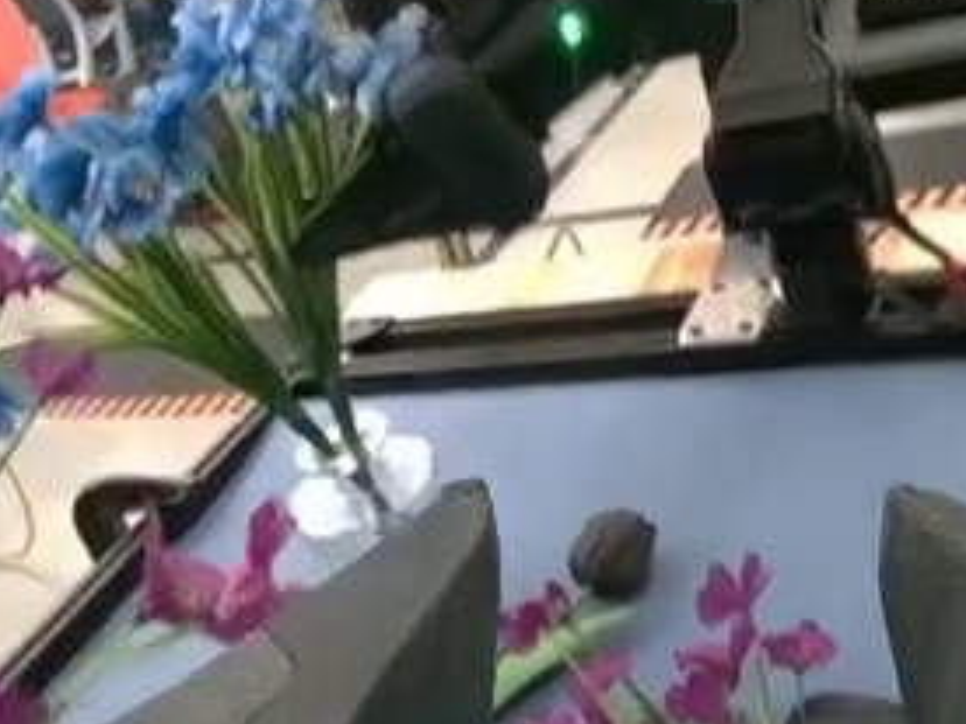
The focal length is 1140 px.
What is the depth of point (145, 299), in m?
0.464
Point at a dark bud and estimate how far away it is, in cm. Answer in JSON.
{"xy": [607, 564], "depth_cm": 50.8}
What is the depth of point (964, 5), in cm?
91.2
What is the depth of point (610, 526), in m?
0.522
